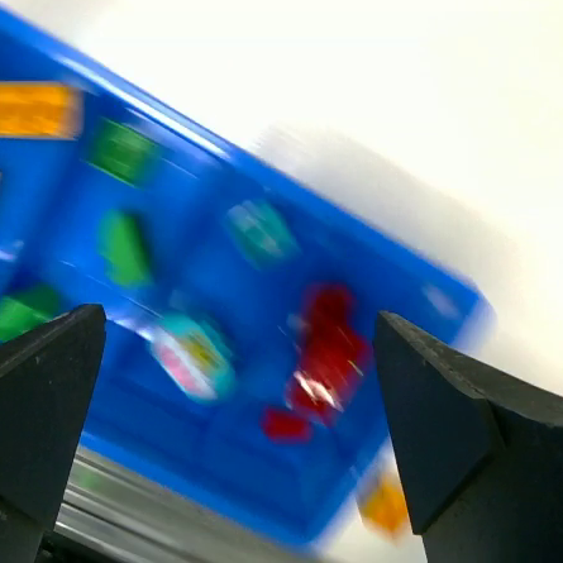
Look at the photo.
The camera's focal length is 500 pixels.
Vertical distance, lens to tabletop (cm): 35.2
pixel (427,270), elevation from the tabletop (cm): 8.7
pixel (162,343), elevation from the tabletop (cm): 4.2
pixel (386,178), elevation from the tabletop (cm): 0.0
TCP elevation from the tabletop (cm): 21.0
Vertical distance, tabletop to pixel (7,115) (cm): 2.6
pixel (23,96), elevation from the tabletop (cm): 2.8
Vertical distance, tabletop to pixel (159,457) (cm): 8.0
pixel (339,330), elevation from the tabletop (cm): 4.6
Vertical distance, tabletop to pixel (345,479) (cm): 8.5
